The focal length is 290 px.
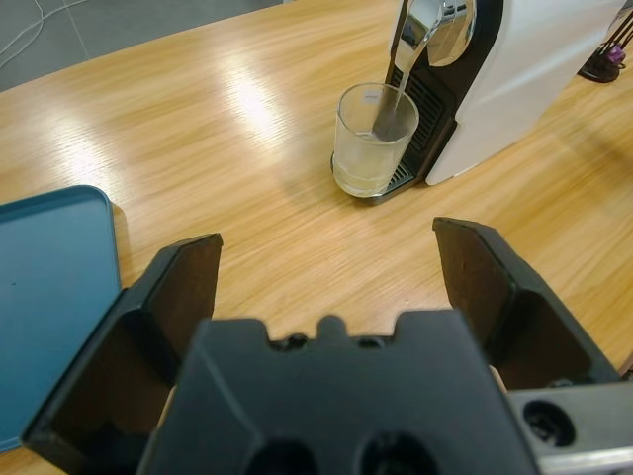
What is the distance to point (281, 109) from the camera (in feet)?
1.297

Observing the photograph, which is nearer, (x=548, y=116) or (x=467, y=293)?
(x=467, y=293)

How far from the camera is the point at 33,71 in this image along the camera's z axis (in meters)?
1.412

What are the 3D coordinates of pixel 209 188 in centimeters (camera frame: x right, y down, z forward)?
(-13.1, -7.8, 33.7)

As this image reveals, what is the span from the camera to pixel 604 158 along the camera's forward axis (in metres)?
0.404

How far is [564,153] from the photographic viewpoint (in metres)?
0.401

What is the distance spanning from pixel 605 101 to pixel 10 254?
0.825 m

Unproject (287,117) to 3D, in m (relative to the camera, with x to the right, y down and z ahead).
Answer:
(-0.048, -0.185, 0.391)

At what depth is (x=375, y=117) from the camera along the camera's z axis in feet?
0.957

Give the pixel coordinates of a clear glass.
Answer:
(377, 138)

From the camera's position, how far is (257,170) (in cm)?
35.2

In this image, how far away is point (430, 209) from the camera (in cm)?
34.7

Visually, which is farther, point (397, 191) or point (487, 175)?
point (487, 175)

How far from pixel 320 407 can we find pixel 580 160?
52.4cm

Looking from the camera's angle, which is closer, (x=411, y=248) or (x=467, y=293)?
(x=467, y=293)

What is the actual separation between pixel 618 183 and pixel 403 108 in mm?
350

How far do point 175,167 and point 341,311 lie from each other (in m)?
0.255

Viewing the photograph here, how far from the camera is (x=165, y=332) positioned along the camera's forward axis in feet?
0.263
